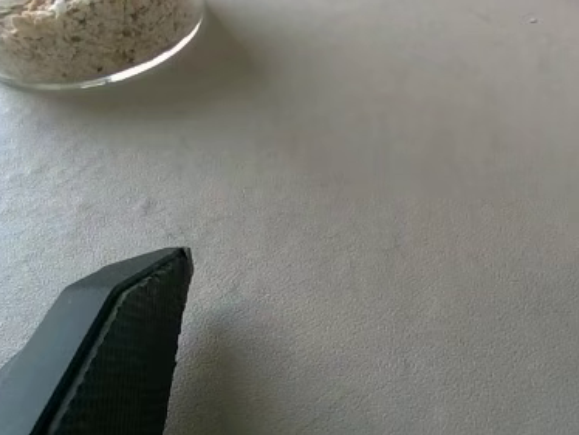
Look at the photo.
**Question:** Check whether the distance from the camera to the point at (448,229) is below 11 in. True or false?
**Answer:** True.

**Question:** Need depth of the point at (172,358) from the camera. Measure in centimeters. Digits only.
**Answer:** 8.9

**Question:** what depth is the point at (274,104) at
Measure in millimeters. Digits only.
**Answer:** 151

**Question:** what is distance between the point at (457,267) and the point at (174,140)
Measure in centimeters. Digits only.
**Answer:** 7.3

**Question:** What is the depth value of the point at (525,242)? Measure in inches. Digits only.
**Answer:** 4.6

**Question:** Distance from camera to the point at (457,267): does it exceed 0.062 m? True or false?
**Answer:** True.

